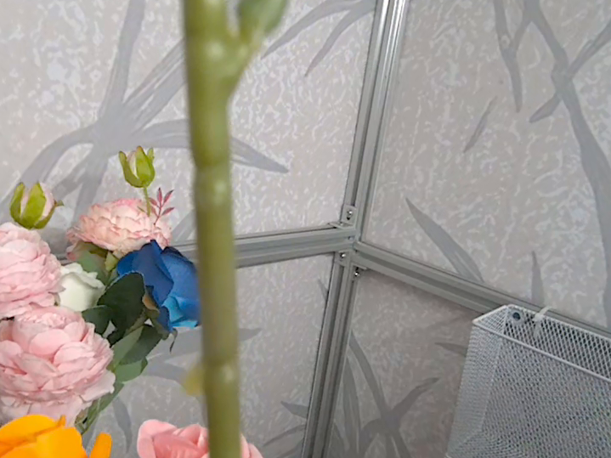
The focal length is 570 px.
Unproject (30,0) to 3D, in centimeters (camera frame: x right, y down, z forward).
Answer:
(-25.3, -19.4, 50.2)

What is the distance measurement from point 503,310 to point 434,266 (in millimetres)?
131

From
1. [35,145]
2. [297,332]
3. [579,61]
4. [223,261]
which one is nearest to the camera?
[223,261]

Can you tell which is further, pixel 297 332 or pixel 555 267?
pixel 297 332

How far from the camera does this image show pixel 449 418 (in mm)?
846

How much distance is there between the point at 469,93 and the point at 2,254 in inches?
25.34

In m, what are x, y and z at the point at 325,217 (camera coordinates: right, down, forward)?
(0.025, -0.015, 0.889)

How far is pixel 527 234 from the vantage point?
2.497ft

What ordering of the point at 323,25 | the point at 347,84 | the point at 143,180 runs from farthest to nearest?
the point at 347,84 → the point at 323,25 → the point at 143,180

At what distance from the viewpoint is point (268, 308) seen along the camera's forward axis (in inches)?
33.36

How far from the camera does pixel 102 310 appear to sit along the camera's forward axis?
1.234 feet

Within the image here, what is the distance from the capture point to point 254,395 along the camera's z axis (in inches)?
34.41

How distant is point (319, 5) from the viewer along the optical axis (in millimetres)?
769

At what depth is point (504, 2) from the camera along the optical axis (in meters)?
0.76

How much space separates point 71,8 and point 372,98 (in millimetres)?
463

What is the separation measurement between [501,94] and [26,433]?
69.8 cm

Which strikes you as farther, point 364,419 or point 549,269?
point 364,419

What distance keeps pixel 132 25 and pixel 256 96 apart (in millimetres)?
191

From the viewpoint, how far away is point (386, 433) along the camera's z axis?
92.0 centimetres

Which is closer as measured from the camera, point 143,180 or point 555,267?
point 143,180

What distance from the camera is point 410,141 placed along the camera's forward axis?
86.1cm

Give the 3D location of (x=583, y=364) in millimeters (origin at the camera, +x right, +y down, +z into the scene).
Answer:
(310, 147, 688)

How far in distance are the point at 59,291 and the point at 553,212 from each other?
0.60 metres
